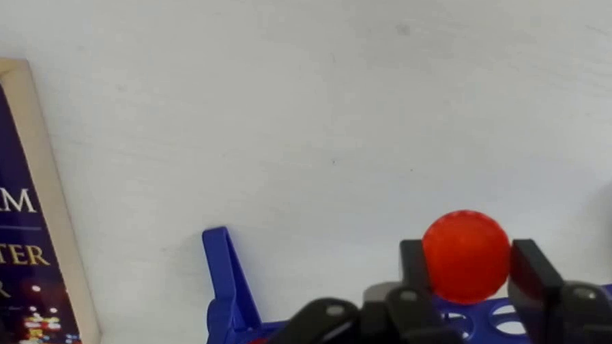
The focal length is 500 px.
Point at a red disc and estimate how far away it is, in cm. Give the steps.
Location: (467, 246)
Opposite edges: (459, 211), (478, 302)
Span in pixels = √((478 - 459)² + (302 - 211)²) = 93 px
Real span ≈ 3.2 cm
Distance = focal length × real span / span in pixels = 500 × 3.2 / 93 = 17.2 cm
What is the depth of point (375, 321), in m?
0.12
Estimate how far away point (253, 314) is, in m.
0.33
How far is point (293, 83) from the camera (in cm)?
26.3
